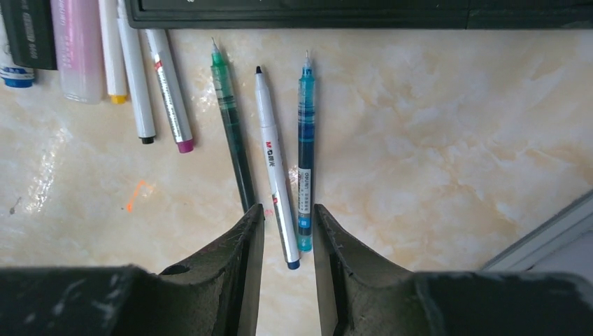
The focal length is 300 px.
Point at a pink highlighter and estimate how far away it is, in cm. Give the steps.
Location: (79, 17)
Edges: (57, 53), (100, 49)
Span in the image = √((100 − 57)² + (53 − 49)²) = 43 px
Physical span ≈ 2.5 cm
Distance = focal length × physical span / span in the image = 300 × 2.5 / 43 = 17.4 cm
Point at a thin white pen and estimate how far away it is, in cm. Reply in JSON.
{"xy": [116, 75], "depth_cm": 17.5}
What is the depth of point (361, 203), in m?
0.19
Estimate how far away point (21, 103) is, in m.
0.20
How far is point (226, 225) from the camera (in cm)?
21.3
